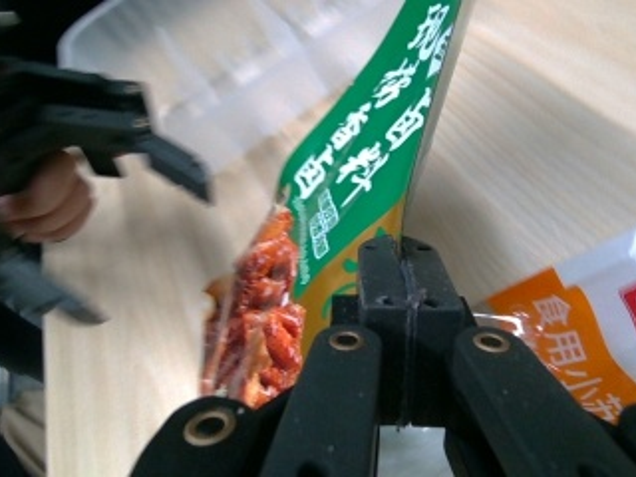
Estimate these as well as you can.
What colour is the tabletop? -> The tabletop is a light, pale wood colour.
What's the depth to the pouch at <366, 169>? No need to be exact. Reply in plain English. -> It's 153 mm away.
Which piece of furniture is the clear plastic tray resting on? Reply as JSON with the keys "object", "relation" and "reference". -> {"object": "clear plastic tray", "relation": "on", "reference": "table"}
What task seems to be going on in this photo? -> A gripper seems to be picking up or moving a food packet.
